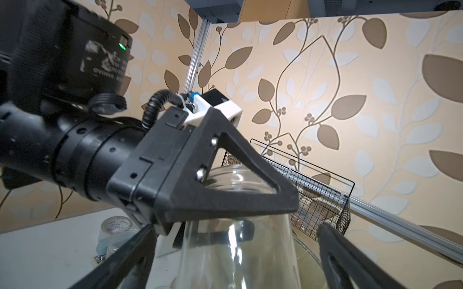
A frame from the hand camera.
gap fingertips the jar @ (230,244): 0.9cm
